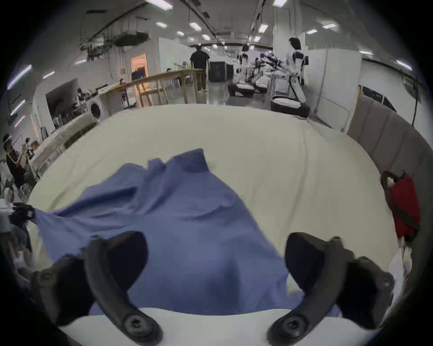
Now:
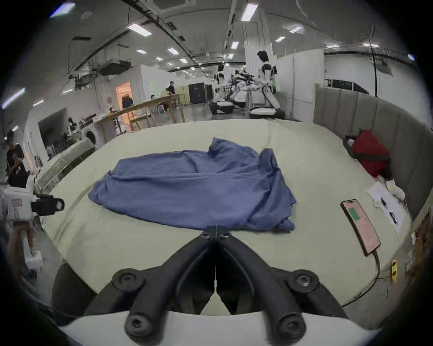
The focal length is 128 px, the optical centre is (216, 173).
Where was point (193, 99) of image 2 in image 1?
[211, 77]
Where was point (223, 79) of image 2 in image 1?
[246, 60]
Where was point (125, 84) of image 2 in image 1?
[140, 56]
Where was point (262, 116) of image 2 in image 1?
[286, 108]
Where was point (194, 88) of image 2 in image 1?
[214, 66]
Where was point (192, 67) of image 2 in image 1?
[214, 45]
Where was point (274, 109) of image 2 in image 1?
[299, 103]
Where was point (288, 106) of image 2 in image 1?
[313, 102]
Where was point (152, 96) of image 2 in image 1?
[168, 69]
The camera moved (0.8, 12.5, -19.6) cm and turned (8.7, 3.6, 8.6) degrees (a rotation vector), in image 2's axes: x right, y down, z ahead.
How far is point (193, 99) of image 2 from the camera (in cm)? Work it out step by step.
Match in image 1: (211, 77)
Lens distortion: too large to triangulate
Depth ≈ 696.4 cm
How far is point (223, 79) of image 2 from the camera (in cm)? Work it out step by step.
Match in image 1: (246, 60)
Lens distortion: too large to triangulate
Depth ≈ 291.1 cm
